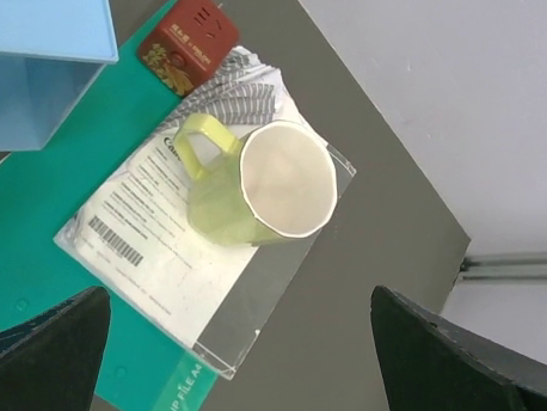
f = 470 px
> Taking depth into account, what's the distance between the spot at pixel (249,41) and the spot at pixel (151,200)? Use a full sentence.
The segment joining the spot at pixel (249,41) and the spot at pixel (151,200) has a length of 21 centimetres.
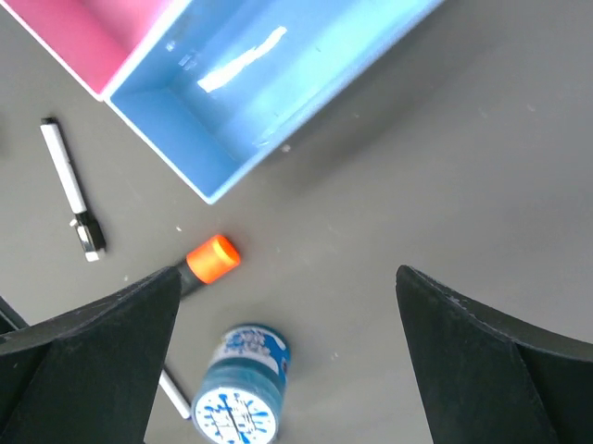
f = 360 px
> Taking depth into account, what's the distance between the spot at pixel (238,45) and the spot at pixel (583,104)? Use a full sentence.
The segment joining the spot at pixel (238,45) and the spot at pixel (583,104) has a length of 22 centimetres.
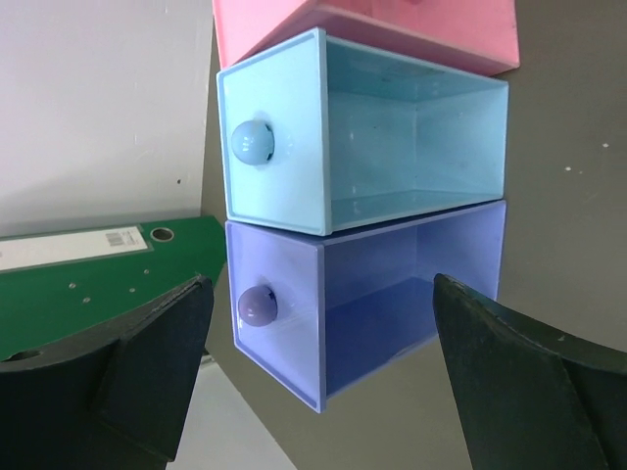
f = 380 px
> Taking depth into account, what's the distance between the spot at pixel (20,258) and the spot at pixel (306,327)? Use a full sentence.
The segment joining the spot at pixel (20,258) and the spot at pixel (306,327) has a length of 40 centimetres.
